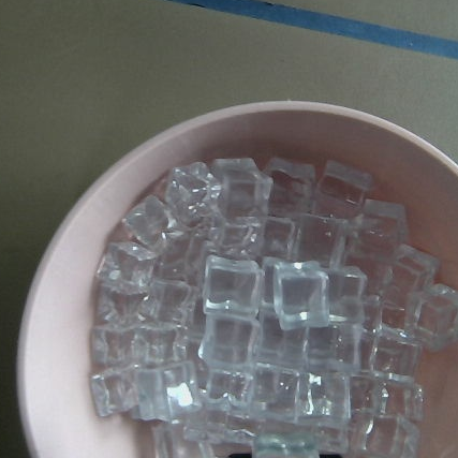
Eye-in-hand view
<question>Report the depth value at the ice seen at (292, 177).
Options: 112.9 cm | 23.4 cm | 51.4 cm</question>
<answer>23.4 cm</answer>
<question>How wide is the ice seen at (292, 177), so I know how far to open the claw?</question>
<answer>1.9 cm</answer>
